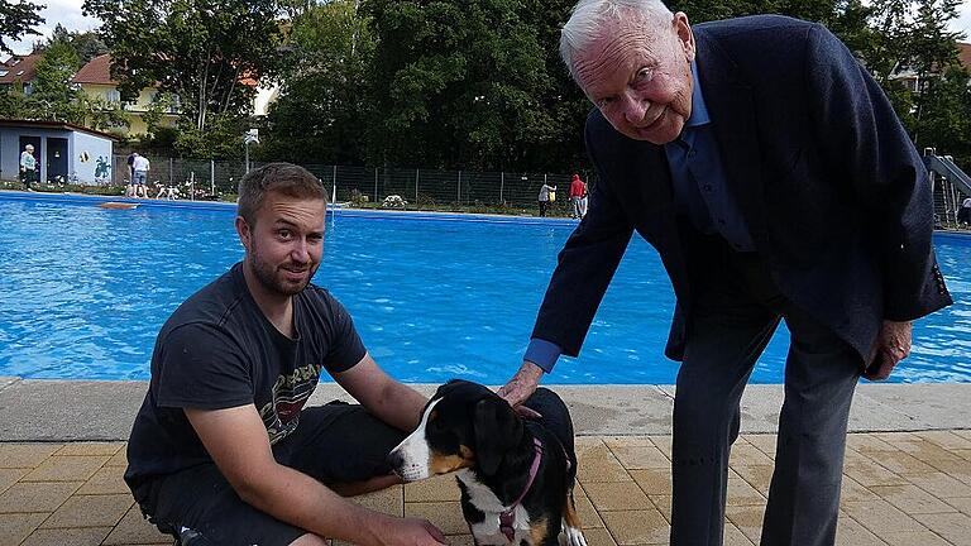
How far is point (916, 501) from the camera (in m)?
3.156
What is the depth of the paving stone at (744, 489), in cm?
319.5
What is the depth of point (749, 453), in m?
3.582
